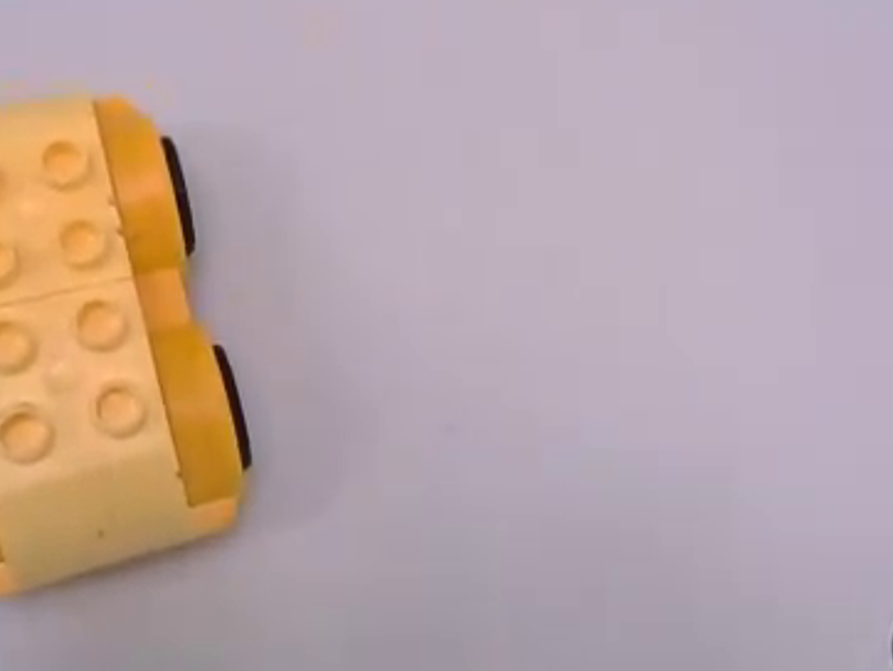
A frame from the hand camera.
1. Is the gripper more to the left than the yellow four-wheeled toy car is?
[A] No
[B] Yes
[A] No
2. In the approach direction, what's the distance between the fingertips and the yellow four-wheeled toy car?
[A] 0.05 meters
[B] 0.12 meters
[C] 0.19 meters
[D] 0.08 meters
[D] 0.08 meters
